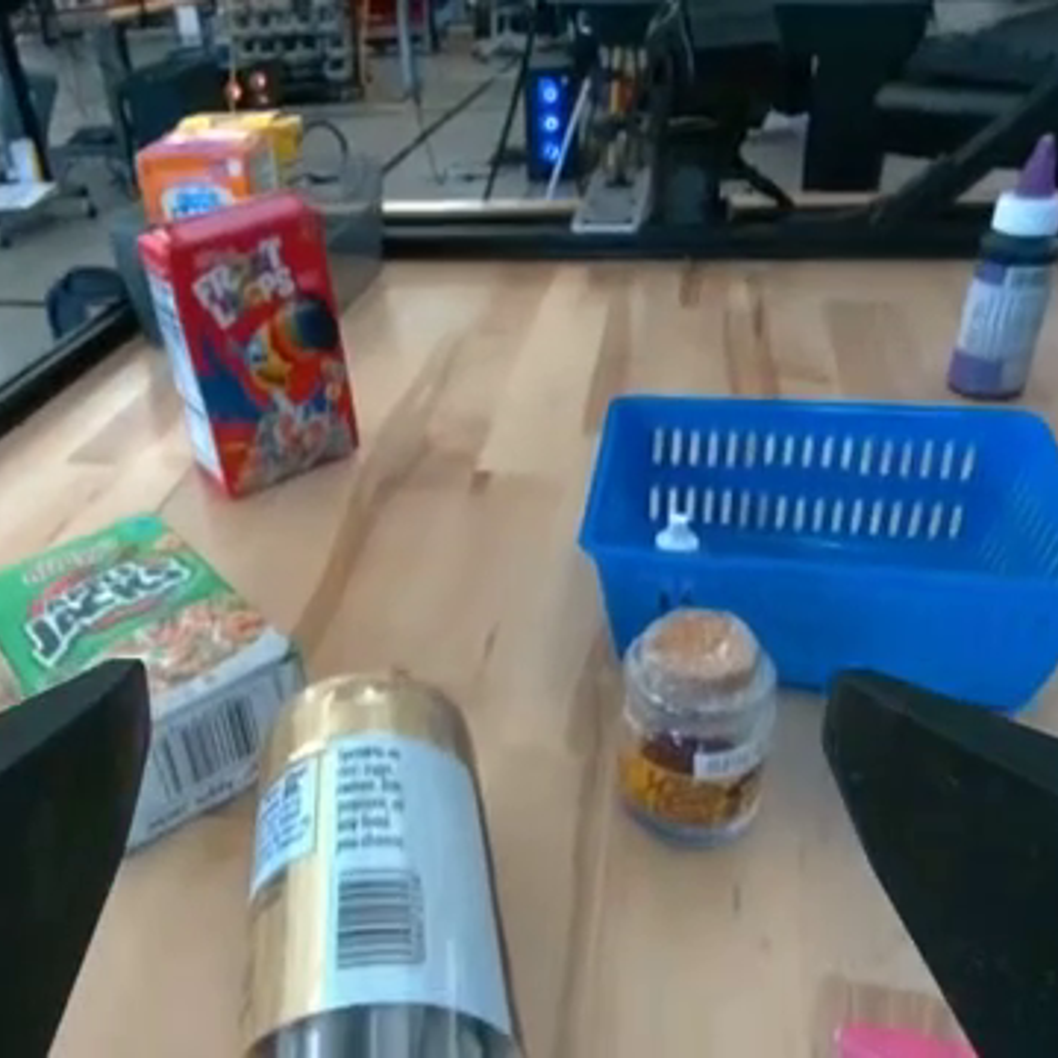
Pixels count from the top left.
**Would you say the small jar is narrower than 6 centimeters? Yes or no?**
Yes.

**Moving the small jar toward the gold-capped tin at pixel 360,862: is that a move to the left or to the right in this view?**
Left.

